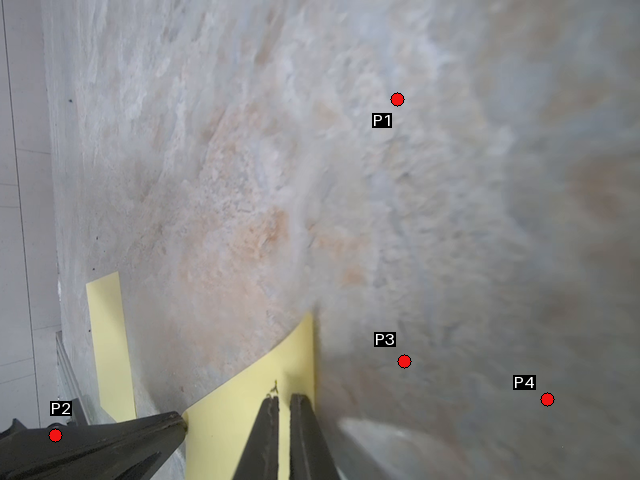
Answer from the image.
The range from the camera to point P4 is 5.9 cm.
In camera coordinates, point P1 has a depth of 7.5 cm.
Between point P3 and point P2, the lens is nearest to point P3.
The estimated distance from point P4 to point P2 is 22.4 cm.
